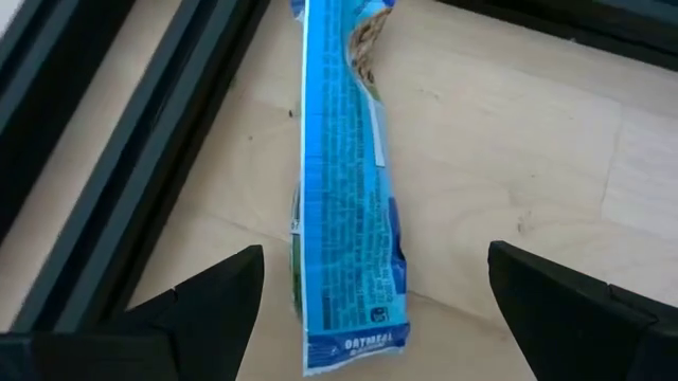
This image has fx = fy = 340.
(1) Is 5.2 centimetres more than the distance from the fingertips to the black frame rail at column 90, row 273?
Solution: No.
